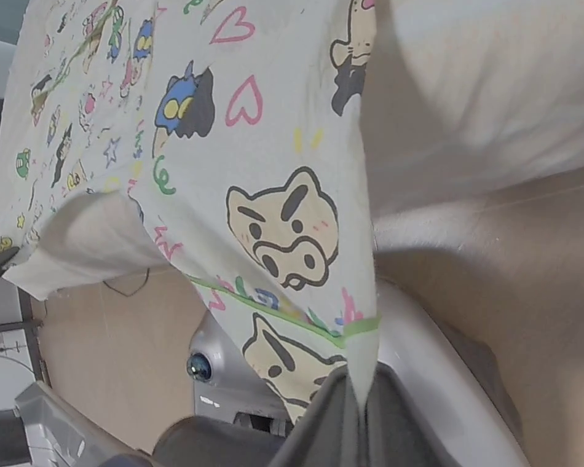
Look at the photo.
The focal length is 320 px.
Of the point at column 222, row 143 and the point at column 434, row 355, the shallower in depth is the point at column 222, row 143.
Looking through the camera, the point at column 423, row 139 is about 15 cm away.
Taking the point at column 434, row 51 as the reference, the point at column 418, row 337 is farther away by 17 cm.
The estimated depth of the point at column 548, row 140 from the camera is 13 cm.
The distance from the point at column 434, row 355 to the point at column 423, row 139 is 22 cm.
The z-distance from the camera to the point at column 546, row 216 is 39 cm.
